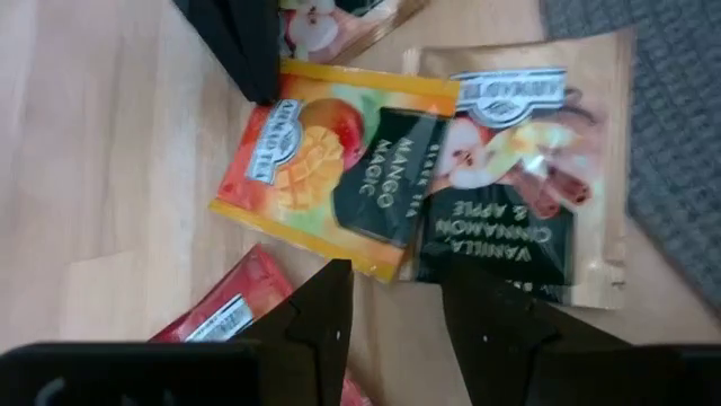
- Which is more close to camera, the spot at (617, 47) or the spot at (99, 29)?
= spot at (617, 47)
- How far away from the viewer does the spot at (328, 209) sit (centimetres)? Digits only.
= 12
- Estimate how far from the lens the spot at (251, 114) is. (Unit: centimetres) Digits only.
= 14
